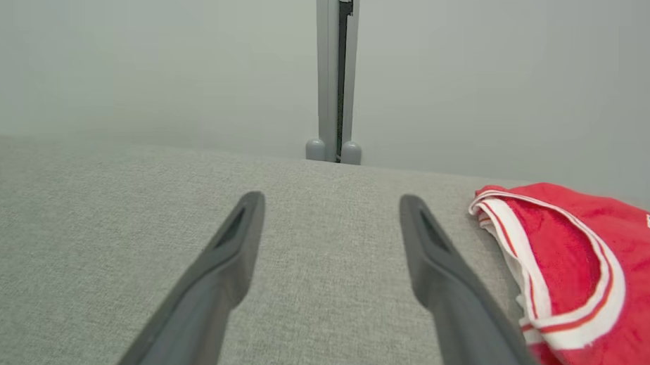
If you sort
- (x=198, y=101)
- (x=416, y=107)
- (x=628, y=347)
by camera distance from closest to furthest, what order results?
(x=628, y=347)
(x=416, y=107)
(x=198, y=101)

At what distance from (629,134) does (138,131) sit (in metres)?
0.931

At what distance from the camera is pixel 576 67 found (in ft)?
1.664

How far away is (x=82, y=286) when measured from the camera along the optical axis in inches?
9.07

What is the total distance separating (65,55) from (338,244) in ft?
2.385

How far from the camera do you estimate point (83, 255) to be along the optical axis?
253 mm

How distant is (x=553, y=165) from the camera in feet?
1.975

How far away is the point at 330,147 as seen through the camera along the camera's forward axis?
2.227 feet

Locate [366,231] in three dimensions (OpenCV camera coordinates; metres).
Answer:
(0.033, 0.039, 0.277)

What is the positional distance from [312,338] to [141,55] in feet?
2.108

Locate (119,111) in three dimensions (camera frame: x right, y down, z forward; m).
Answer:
(-0.428, -0.149, 0.725)

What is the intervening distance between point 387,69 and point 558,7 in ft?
0.843

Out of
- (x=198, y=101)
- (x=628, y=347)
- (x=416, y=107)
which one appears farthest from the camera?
(x=198, y=101)

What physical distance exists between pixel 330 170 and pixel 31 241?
0.868 ft

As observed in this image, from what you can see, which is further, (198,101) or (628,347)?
(198,101)

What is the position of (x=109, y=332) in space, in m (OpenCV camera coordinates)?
(-0.128, 0.089, 0.203)

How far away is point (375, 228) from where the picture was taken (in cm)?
28.0

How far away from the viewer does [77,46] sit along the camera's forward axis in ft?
2.160

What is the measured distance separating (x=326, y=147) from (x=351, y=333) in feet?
1.654

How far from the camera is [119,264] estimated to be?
245 millimetres

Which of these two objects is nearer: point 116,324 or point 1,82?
point 116,324

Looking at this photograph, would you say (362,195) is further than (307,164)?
No

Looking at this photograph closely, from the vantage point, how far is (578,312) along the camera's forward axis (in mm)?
176
